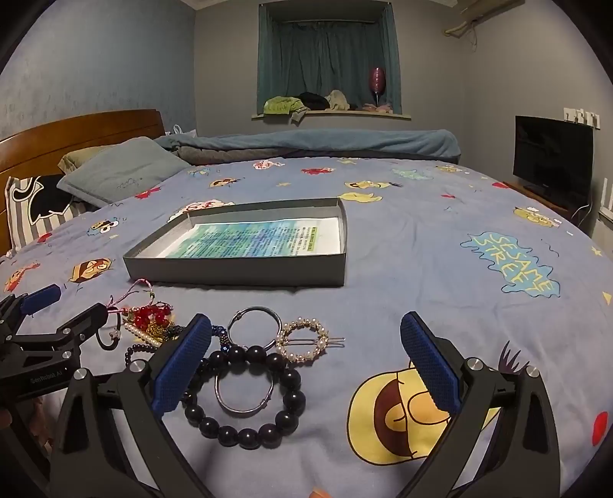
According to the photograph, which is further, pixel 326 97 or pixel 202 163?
pixel 326 97

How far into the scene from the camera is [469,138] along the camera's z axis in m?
1.783

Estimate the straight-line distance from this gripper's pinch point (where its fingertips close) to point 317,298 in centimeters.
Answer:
8.3

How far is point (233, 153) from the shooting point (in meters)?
1.176

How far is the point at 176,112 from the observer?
1.717m

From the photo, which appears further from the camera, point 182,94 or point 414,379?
point 182,94

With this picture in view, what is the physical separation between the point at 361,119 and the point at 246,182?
6.033 feet

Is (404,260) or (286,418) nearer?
(286,418)

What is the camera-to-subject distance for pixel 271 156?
1.185 metres

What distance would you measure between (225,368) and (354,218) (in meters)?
0.311

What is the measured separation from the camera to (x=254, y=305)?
0.700 feet

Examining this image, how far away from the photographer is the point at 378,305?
0.193 metres

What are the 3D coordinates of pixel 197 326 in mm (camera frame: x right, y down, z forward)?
(-45, 32, 90)

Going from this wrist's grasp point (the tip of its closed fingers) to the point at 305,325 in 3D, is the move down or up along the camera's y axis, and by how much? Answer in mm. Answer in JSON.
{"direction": "down", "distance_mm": 23}

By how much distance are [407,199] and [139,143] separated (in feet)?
4.417

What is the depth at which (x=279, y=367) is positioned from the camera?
14.3 cm

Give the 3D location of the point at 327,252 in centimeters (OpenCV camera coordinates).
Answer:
(3.0, 0.2, 28.9)

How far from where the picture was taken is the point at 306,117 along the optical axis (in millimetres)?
2082

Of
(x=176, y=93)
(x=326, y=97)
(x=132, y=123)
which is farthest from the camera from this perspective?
(x=326, y=97)

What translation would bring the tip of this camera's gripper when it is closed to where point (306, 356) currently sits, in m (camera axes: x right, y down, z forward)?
(0.001, 0.037, 0.024)

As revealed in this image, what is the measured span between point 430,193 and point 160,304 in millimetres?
590

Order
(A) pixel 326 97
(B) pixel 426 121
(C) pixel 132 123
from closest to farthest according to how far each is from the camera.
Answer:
(C) pixel 132 123 < (B) pixel 426 121 < (A) pixel 326 97

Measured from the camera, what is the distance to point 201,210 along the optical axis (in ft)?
1.353

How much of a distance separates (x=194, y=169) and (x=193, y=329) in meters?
1.151

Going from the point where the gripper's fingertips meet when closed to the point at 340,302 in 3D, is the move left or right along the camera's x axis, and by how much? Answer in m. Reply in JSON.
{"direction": "right", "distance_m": 0.031}

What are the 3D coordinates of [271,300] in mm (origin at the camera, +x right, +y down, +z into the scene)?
(-30, 47, 217)

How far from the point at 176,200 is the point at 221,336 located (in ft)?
1.937
